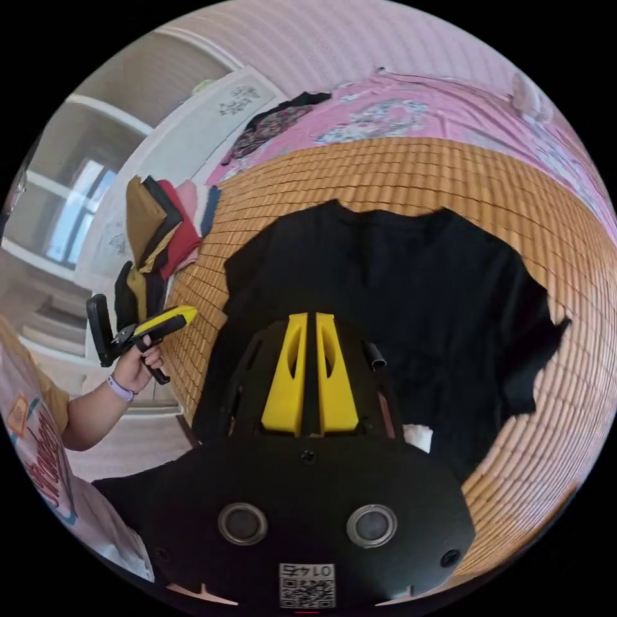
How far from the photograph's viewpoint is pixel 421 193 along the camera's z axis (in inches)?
8.21

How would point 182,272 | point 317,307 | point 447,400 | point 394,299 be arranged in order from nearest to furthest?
point 447,400 < point 394,299 < point 317,307 < point 182,272

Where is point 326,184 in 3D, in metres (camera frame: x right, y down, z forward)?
(0.036, -0.264, 0.312)

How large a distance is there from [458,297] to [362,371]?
0.567 ft

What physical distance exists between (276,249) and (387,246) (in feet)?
0.657

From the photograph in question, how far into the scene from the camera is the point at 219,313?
372 mm

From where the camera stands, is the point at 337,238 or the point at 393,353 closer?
the point at 393,353

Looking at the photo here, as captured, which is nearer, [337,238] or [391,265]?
[391,265]

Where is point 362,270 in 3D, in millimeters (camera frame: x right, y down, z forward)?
(71, -58, 229)

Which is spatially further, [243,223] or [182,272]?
[182,272]

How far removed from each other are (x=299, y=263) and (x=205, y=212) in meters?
0.533

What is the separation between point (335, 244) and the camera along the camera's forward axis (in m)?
0.262

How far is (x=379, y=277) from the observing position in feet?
0.704

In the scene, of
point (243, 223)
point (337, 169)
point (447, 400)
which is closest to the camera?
point (447, 400)

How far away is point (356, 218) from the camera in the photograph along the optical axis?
257 millimetres

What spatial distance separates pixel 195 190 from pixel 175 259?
0.286 meters

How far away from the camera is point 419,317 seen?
18.1 centimetres

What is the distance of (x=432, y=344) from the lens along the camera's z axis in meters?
0.168

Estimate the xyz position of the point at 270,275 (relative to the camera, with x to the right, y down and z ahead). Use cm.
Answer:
(-6.9, -6.9, 31.3)

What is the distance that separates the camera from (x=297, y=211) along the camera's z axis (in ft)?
1.072

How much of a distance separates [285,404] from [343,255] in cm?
22.9

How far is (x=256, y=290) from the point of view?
32.1 cm

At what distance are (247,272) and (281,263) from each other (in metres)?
0.094
